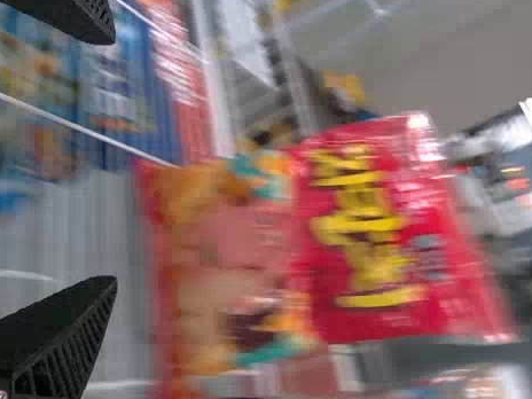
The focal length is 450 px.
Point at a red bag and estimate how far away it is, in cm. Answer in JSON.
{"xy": [386, 268], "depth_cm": 27.3}
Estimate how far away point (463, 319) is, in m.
0.271
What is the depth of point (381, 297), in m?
0.269
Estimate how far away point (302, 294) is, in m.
0.271
